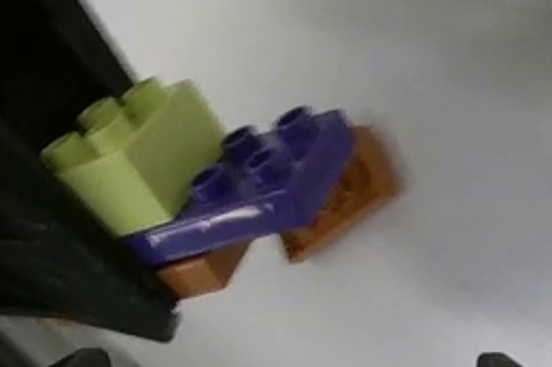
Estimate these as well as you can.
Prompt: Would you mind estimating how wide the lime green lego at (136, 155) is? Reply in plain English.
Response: A gripper closing on the lime green lego at (136, 155) needs an opening of about 4 centimeters.

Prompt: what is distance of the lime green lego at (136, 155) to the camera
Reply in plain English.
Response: The lime green lego at (136, 155) appears at a camera distance of 18 centimeters.

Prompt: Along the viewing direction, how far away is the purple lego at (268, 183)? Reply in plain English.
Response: From the viewpoint of this photo, the purple lego at (268, 183) is 17 centimeters away.

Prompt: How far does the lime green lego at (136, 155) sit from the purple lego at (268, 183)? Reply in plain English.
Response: As the crow flies, the purple lego at (268, 183) to the lime green lego at (136, 155) is 3 centimeters.

